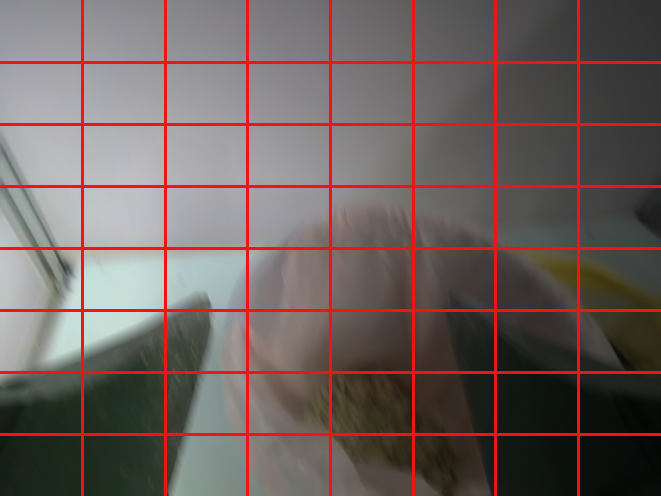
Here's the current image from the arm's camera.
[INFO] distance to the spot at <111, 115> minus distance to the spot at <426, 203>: -20.3 cm
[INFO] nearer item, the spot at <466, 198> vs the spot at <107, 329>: the spot at <107, 329>
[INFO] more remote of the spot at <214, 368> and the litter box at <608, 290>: the litter box at <608, 290>
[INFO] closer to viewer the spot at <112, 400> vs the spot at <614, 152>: the spot at <112, 400>
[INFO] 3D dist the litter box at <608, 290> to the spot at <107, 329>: 66.1 cm
